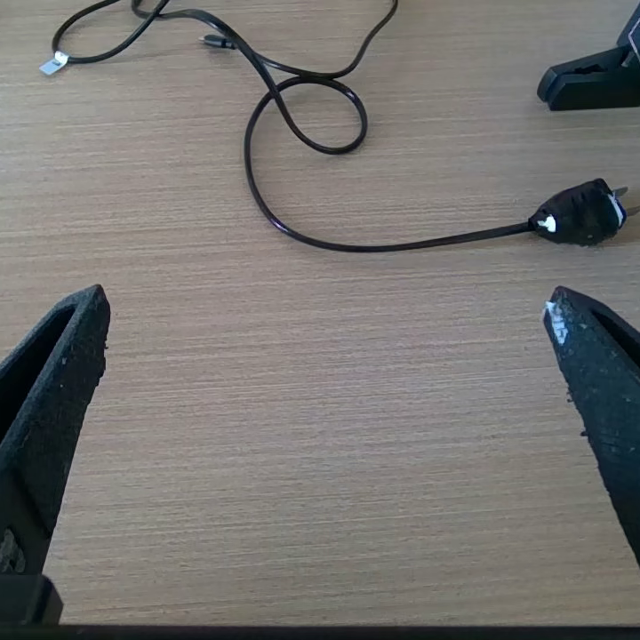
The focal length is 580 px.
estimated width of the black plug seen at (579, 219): 3 centimeters.
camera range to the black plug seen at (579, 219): 28 centimeters.
